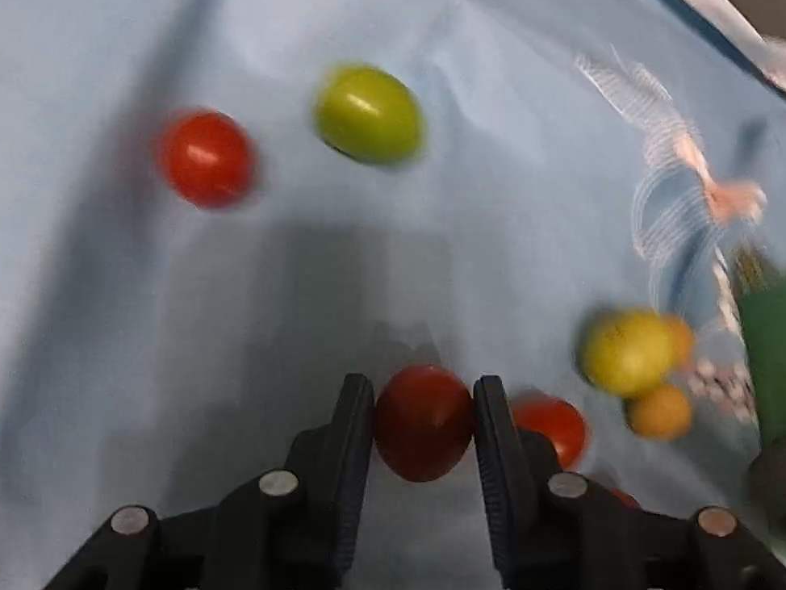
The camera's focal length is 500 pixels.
Told to pick the object farther left in the photo, which should the robot choose: the lone red tomato @ <204, 156> or the yellow-green fruit @ <625, 350>?
the lone red tomato

If we keep only the pixel columns to the right of the green fruit @ <370, 115>'s center, is the yellow-green fruit @ <625, 350>'s center kept?
yes

If the image were flipped vertically, which would be further left, the lone red tomato @ <204, 156> or the green fruit @ <370, 115>?
the lone red tomato

Which side should I shove the blue floral cloth @ <105, 305> from, left or right, so it slides out of the frame across the closer side edge?
right

